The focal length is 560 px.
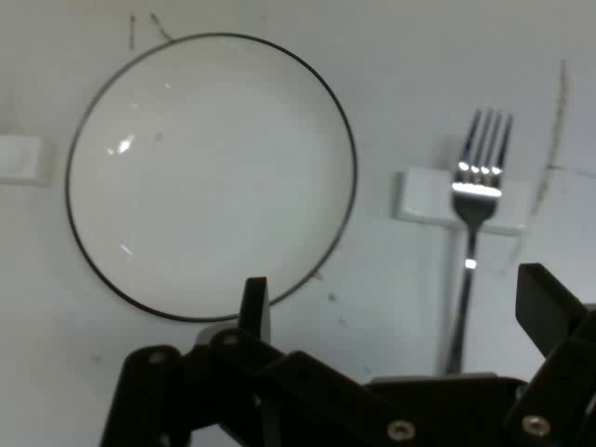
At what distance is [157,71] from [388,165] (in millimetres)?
164

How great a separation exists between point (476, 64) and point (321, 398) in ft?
1.07

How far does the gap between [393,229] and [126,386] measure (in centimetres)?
26.2

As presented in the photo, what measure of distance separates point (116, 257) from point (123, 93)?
0.11 meters

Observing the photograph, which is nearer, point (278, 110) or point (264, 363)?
point (264, 363)

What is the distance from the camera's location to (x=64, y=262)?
384 millimetres

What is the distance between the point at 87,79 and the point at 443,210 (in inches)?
10.64

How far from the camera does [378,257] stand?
1.168ft

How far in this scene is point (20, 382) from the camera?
14.48 inches

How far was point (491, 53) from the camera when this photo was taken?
37.9 centimetres

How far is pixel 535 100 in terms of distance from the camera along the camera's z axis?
1.206ft

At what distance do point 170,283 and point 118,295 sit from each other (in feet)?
0.10

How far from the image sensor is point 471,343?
338 millimetres

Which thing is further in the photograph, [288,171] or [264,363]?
[288,171]

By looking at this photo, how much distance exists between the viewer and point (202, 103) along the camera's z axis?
1.257 ft

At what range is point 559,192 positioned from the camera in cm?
35.2

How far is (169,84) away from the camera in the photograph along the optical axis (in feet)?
1.24

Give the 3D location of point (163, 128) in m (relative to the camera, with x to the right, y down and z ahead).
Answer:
(-0.091, -0.063, 0.380)

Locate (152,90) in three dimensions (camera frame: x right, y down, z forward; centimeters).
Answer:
(-9.7, -8.8, 37.6)

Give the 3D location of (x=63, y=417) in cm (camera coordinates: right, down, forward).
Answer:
(-14.8, 12.3, 35.8)

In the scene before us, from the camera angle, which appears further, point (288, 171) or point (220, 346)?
point (288, 171)
